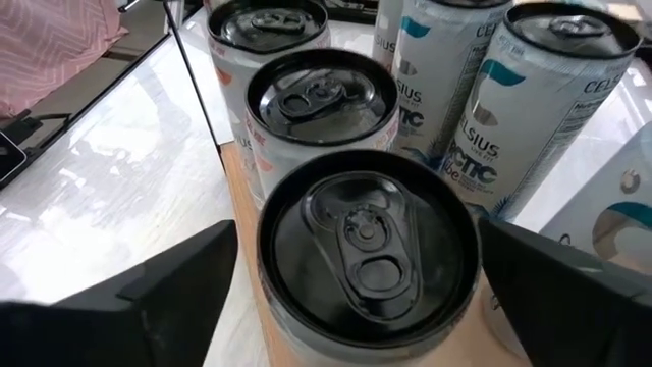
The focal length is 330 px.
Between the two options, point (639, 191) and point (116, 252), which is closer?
point (639, 191)

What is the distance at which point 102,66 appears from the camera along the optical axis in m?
1.89

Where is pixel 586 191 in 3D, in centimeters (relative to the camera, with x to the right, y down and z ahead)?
(10.5, 0.4, 13.1)

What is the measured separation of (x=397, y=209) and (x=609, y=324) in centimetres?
4.8

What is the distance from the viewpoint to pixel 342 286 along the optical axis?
7.9 cm

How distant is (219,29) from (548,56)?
0.454 feet

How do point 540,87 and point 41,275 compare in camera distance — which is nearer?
point 540,87

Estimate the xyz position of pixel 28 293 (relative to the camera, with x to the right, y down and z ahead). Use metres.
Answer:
(-0.247, 0.092, 0.273)

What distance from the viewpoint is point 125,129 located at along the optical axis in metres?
0.40

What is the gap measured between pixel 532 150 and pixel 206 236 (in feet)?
0.51

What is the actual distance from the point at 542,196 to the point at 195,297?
1.220 ft

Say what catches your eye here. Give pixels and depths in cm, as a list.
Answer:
- end can (368, 245): 8.3 cm

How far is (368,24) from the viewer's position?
0.56 meters

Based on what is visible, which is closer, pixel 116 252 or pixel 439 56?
pixel 439 56

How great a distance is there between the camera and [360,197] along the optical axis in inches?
3.65

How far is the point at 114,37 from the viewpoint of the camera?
6.736ft

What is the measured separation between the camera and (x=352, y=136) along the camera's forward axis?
0.10m

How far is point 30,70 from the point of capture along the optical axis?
1.64 metres
